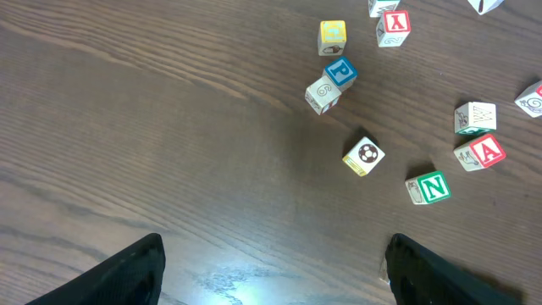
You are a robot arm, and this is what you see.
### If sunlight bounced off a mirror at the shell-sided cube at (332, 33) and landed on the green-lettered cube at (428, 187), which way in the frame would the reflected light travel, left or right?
right

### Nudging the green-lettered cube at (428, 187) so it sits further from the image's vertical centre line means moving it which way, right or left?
right

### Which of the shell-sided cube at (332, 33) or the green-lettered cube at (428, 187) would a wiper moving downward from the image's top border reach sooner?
the shell-sided cube

